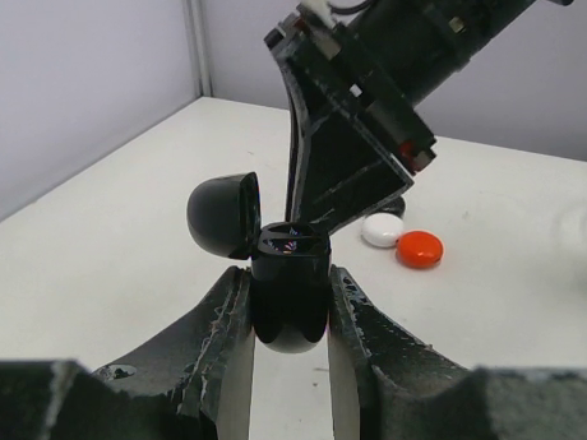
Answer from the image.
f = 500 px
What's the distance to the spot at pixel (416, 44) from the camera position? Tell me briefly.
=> Measured from the camera, the spot at pixel (416, 44) is 244mm away.
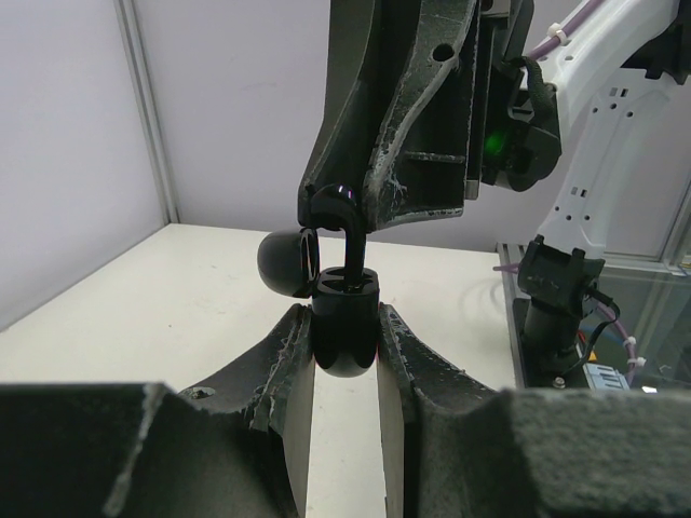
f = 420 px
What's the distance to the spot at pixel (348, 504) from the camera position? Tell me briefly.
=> Measured from the camera, the spot at pixel (348, 504) is 372mm away.
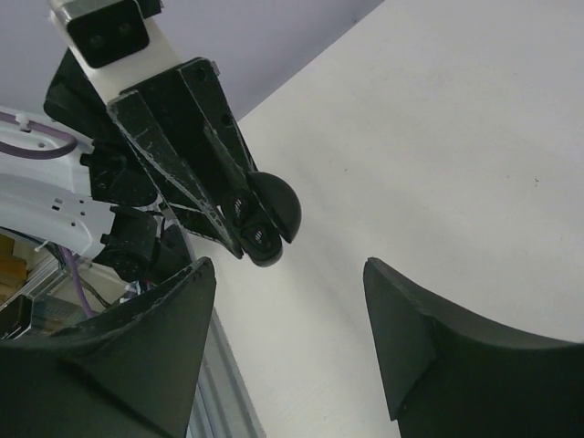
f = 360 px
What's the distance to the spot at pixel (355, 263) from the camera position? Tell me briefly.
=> Measured from the camera, the spot at pixel (355, 263) is 440mm away.
